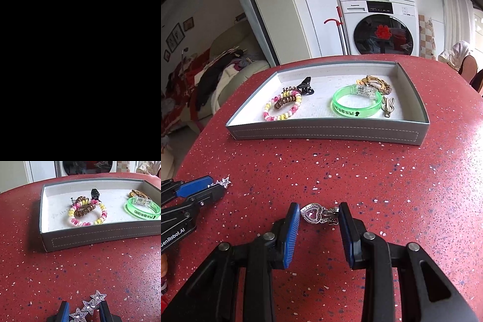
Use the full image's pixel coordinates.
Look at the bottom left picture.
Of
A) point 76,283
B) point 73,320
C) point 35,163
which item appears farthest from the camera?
point 35,163

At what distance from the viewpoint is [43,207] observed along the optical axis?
0.771 feet

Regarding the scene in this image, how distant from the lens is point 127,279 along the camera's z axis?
0.493ft

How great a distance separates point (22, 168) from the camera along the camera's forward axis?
0.85m

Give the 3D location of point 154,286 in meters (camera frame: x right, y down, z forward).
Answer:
(0.091, 0.052, 0.140)

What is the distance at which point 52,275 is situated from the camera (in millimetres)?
161

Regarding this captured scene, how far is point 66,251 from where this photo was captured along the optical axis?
0.19 metres

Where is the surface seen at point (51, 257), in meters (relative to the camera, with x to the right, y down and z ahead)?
(-0.040, 0.022, 0.182)

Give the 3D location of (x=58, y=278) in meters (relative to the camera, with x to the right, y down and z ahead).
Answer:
(-0.027, 0.044, 0.157)

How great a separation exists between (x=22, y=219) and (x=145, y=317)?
0.28 meters

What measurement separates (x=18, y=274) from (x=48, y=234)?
0.07 metres

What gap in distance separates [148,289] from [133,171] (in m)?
1.68

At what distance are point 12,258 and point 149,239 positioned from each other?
22.2cm

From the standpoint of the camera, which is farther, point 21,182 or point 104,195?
point 21,182

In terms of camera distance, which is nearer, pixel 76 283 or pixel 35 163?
pixel 76 283

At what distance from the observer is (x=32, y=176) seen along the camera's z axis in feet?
3.92

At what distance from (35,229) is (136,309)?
0.20m

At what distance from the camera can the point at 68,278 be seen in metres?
0.16

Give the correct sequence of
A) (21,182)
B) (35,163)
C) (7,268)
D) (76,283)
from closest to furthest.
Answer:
(76,283) → (7,268) → (21,182) → (35,163)

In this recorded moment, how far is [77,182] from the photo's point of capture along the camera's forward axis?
328 mm

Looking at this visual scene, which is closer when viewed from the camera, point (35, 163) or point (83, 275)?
point (83, 275)

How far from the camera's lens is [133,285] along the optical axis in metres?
0.14

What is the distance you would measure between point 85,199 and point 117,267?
0.481 feet
